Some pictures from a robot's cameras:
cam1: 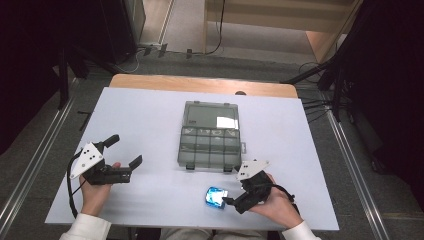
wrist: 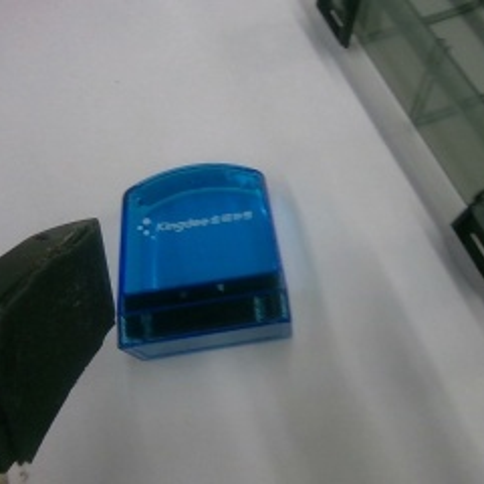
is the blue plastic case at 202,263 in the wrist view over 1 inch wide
yep
